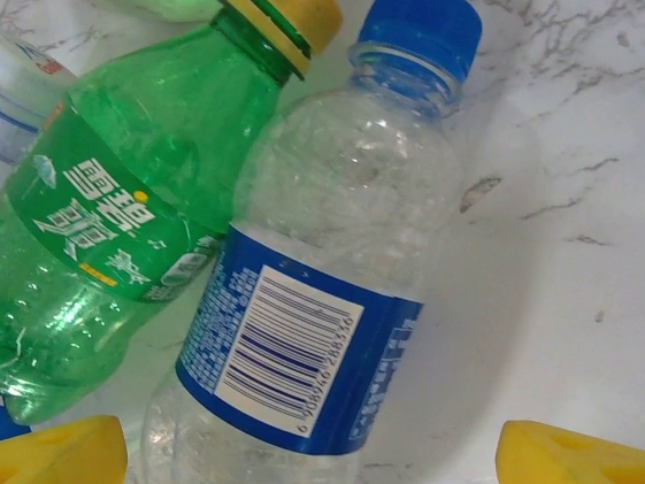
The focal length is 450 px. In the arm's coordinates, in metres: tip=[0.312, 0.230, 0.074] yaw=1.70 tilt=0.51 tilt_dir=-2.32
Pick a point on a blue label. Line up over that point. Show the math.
Blue label: pixel (292, 351)
Spot straight below the gripper: (325, 427)
Gap right in the image ~ -0.007 m
Gap up in the image ~ 0.018 m
Image right, in the arm's axes = (cos(yaw), sin(yaw)) = (cos(1.70), sin(1.70)) = (-0.129, 0.992)
Image up, in the arm's axes = (-sin(yaw), cos(yaw)) = (-0.992, -0.129)
Move = gap right * image right + gap up * image up = -0.007 * (-0.129, 0.992) + 0.018 * (-0.992, -0.129) = (-0.017, -0.009) m
Target = tip + move = (0.312, 0.230) + (-0.017, -0.009) = (0.295, 0.221) m
Distance to move = sqrt((-0.017)**2 + (-0.009)**2) = 0.019 m
Already lined up (within 0.02 m)? 0.019 < 0.02, so yes
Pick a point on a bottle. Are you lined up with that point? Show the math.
Bottle: pixel (261, 415)
Spot straight below the gripper: (325, 427)
Gap right in the image ~ -0.014 m
Gap up in the image ~ 0.003 m
Image right, in the arm's axes = (cos(yaw), sin(yaw)) = (cos(1.70), sin(1.70)) = (-0.129, 0.992)
Image up, in the arm's axes = (-sin(yaw), cos(yaw)) = (-0.992, -0.129)
Move = gap right * image right + gap up * image up = -0.014 * (-0.129, 0.992) + 0.003 * (-0.992, -0.129) = (-0.001, -0.014) m
Target = tip + move = (0.312, 0.230) + (-0.001, -0.014) = (0.311, 0.216) m
Distance to move = sqrt((-0.001)**2 + (-0.014)**2) = 0.014 m
Lined up (within 0.02 m)? 0.014 < 0.02, so yes
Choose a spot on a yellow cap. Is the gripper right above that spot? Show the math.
Yellow cap: pixel (311, 12)
Spot straight below the gripper: (325, 427)
Gap right in the image ~ -0.009 m
Gap up in the image ~ 0.100 m
Image right, in the arm's axes = (cos(yaw), sin(yaw)) = (cos(1.70), sin(1.70)) = (-0.129, 0.992)
Image up, in the arm's axes = (-sin(yaw), cos(yaw)) = (-0.992, -0.129)
Move = gap right * image right + gap up * image up = -0.009 * (-0.129, 0.992) + 0.100 * (-0.992, -0.129) = (-0.098, -0.022) m
Target = tip + move = (0.312, 0.230) + (-0.098, -0.022) = (0.214, 0.208) m
Distance to move = sqrt((-0.098)**2 + (-0.022)**2) = 0.100 m
Lined up (within 0.02 m)? 0.100 >= 0.02, so no
